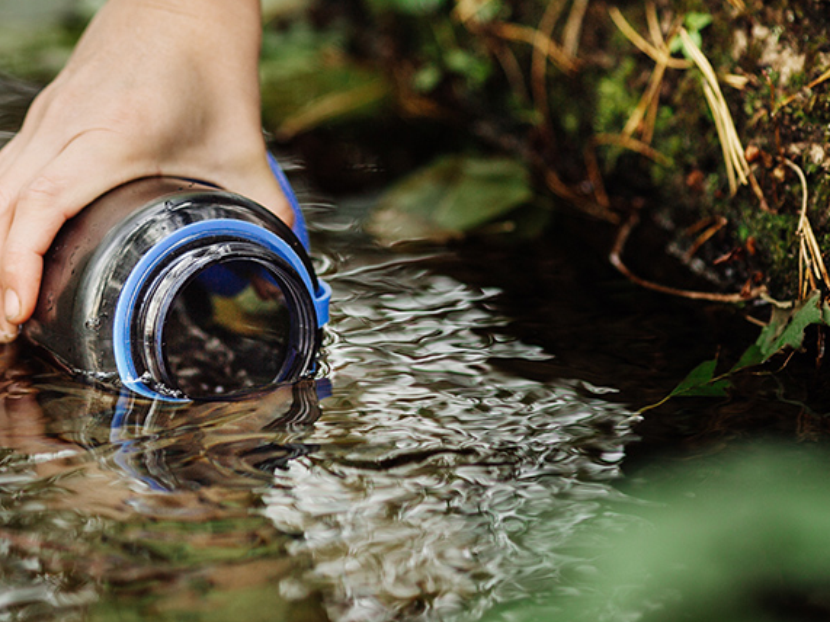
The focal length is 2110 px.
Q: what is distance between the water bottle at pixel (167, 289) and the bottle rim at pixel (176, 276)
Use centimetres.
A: ~0.5 centimetres
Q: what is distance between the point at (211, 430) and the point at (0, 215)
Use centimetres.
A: ~11.2 centimetres
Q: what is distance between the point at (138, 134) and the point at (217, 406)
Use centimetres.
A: ~10.4 centimetres
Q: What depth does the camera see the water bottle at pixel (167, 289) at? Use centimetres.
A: ~72.7 centimetres
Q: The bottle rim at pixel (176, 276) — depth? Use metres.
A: ~0.726 metres
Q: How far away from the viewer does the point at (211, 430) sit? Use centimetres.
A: ~73.1 centimetres
